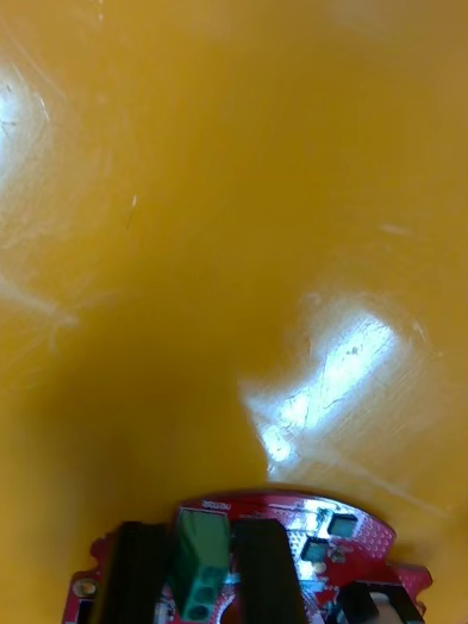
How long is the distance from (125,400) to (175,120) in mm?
51

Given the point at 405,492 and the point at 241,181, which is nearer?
the point at 241,181

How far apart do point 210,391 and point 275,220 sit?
0.035 metres

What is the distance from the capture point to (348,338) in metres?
0.090

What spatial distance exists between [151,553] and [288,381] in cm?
4.4

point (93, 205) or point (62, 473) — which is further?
point (62, 473)

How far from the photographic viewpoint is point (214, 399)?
0.092m

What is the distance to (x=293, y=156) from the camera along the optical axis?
0.239 feet

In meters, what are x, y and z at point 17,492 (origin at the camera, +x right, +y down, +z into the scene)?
(-0.046, 0.039, 0.097)

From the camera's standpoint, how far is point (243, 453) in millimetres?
99

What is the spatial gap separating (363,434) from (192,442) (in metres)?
0.037

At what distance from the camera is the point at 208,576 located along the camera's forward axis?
0.296ft

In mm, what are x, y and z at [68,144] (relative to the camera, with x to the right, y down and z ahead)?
(-24, -25, 67)

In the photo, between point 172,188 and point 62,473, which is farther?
point 62,473

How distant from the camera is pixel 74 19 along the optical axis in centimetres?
6.1

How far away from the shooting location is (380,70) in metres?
0.069

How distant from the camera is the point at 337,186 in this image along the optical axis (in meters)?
0.076

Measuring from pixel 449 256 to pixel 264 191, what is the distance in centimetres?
3.6

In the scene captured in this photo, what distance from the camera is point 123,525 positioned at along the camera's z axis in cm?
10.2

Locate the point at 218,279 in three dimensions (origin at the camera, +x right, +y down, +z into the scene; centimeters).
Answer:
(-0.3, -0.6, 8.1)

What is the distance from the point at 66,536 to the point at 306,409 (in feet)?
0.205
